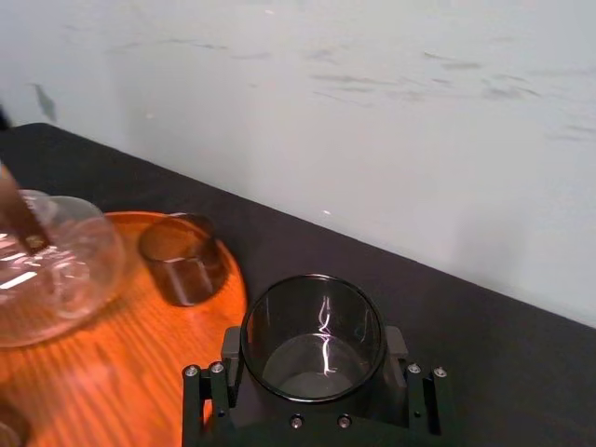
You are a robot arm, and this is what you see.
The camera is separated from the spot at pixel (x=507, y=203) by 0.30 metres.
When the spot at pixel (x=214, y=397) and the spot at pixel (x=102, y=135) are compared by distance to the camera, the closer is the spot at pixel (x=214, y=397).
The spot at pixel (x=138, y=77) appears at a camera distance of 0.49 metres.
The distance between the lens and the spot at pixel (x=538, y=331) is 0.30 metres.
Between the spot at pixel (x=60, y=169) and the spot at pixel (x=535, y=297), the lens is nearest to the spot at pixel (x=535, y=297).
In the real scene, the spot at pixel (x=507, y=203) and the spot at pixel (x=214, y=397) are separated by 0.27 metres, point to point.
